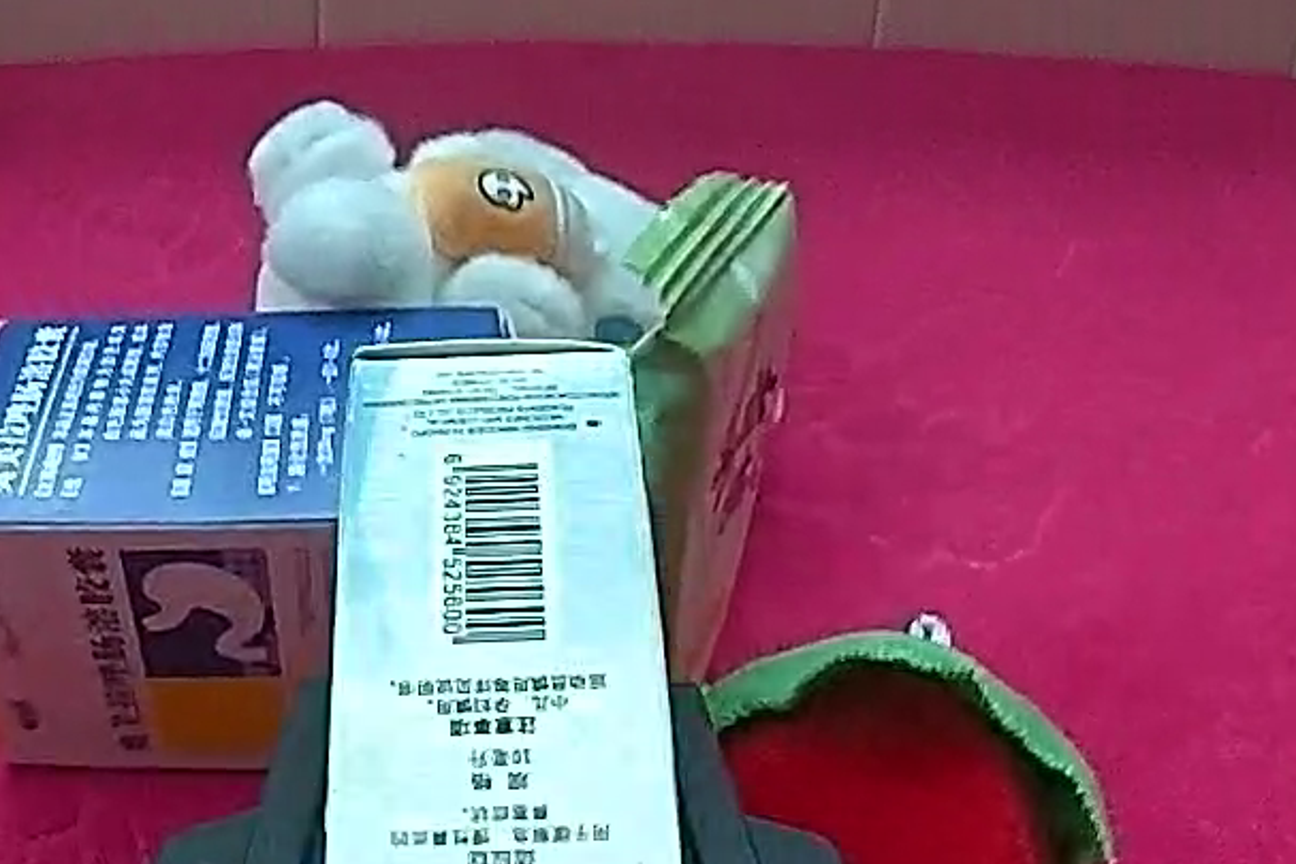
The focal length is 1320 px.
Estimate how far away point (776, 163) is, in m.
0.359
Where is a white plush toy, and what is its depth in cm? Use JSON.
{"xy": [438, 229], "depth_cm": 20.8}
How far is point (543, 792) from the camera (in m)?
0.089
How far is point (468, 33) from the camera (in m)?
0.431
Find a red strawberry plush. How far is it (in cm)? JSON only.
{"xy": [908, 805], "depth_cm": 13.4}
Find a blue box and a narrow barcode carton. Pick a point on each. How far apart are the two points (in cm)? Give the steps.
Blue box: at (161, 528), depth ≈ 15.9 cm
Narrow barcode carton: at (502, 741), depth ≈ 9.2 cm
Offset in the image plane ≈ 4.2 cm
Depth offset = 15.9 − 9.2 = 6.7 cm
Total distance = √(offset in the image plane² + depth offset²) = √(4.2² + 6.7²) = 7.9 cm
